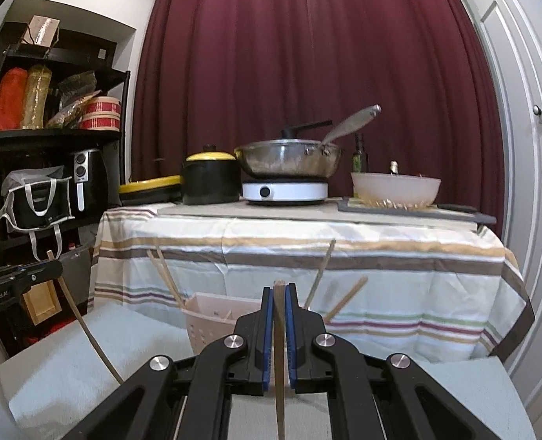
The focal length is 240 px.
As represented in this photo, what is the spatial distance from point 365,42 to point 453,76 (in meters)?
0.402

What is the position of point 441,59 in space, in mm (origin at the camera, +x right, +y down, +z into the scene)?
(690, -683, 637)

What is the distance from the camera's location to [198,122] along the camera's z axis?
1.079m

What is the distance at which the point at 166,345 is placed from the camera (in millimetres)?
424

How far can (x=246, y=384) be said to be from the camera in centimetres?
6.2

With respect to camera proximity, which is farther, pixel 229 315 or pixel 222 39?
pixel 222 39

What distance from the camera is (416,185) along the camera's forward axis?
448mm

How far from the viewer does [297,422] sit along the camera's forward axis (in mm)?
251

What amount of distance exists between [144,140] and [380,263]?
49.43 inches

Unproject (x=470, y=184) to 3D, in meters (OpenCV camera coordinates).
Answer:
(0.707, -0.141, 0.631)

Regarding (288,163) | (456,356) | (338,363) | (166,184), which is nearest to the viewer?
(338,363)

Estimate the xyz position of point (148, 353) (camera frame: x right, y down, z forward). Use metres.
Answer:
(-0.253, 0.268, 0.389)

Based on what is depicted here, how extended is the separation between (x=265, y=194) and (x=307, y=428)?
20.21 inches

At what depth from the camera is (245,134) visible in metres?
1.063

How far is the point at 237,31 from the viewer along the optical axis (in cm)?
95.9

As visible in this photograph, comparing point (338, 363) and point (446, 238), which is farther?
point (446, 238)

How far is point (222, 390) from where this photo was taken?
5.5 centimetres

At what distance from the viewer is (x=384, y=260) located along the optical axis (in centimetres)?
41.6

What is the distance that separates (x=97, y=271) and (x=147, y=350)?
0.512m

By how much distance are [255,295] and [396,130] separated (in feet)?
2.699

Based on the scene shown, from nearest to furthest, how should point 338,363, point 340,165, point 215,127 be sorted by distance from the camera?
point 338,363
point 340,165
point 215,127

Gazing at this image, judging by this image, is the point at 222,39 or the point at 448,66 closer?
the point at 448,66

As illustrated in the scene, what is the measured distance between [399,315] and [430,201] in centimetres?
27.8
